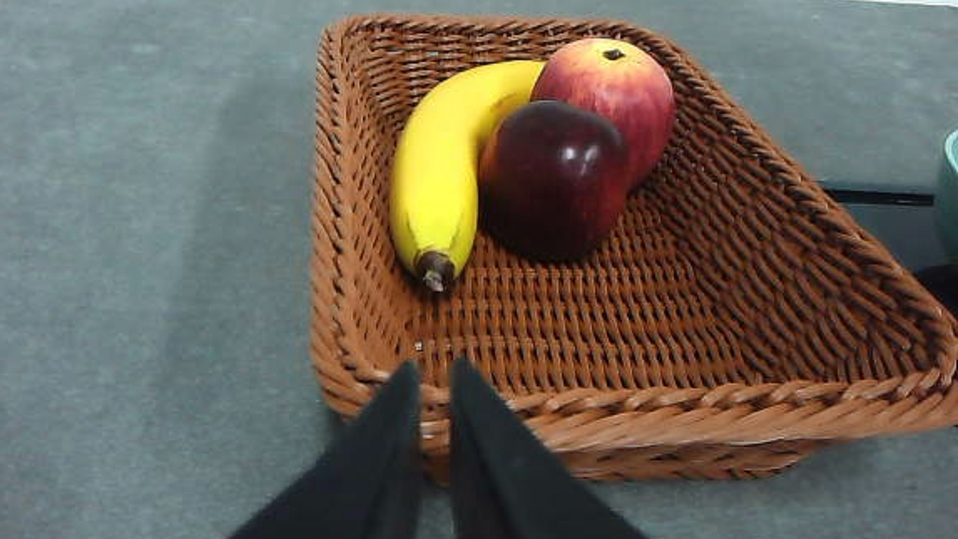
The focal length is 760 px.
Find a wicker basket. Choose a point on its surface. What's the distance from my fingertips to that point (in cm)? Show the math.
Where the fingertips would meet: at (441, 382), depth ≈ 12.3 cm
Wicker basket: at (741, 332), depth ≈ 29.9 cm
Forward = object depth − fingertip depth = 29.9 − 12.3 = 17.6 cm
Right of the fingertips ≈ 11.9 cm
Down from the fingertips ≈ 2.2 cm
Straight-line distance = √(forward² + right² + down²) = √(17.6² + 11.9² + 2.2²) = 21.4 cm
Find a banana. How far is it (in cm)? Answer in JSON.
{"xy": [447, 131], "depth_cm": 34.2}
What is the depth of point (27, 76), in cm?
47.6
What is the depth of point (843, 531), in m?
0.243
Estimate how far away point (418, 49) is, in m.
0.429
